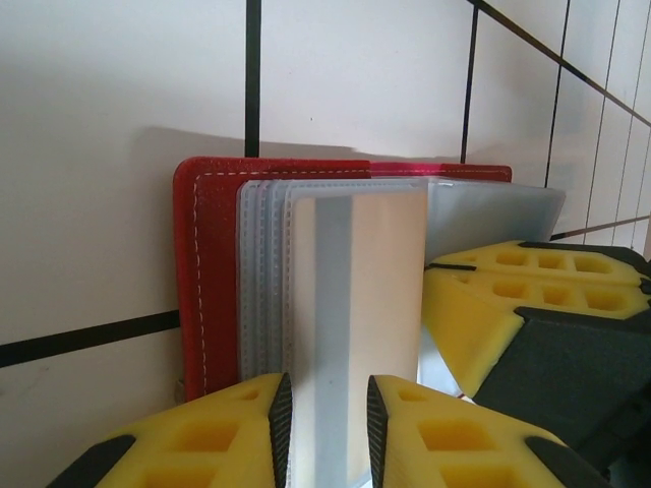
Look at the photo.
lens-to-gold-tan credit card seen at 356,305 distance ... 10.8 cm.
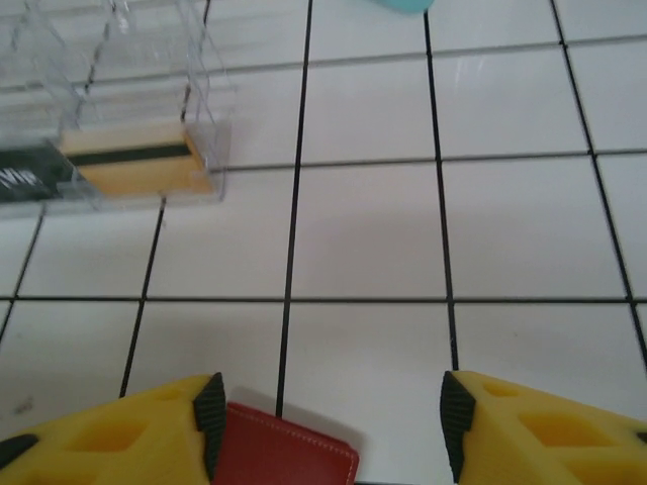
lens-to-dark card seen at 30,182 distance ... 28.8 cm.
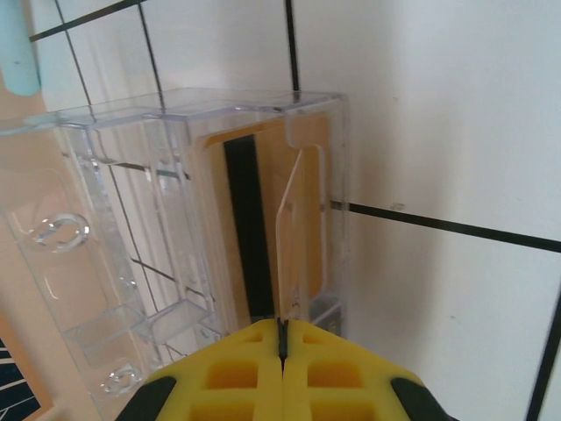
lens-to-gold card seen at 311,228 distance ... 14.2 cm.
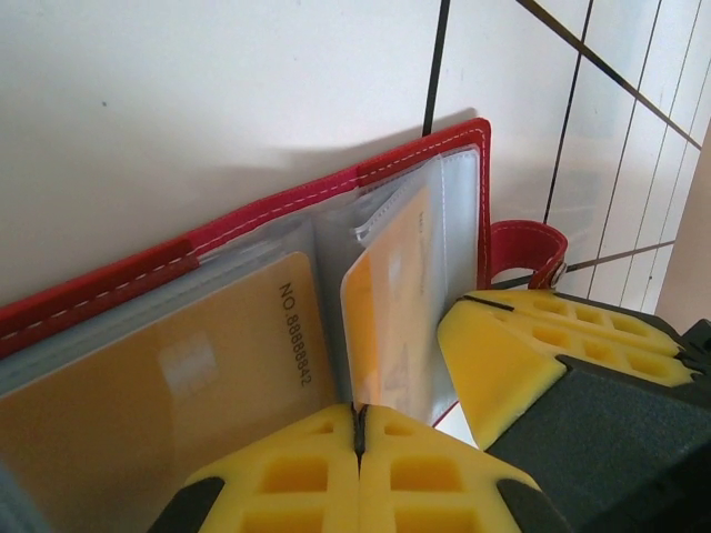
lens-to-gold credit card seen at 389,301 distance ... 10.1 cm.
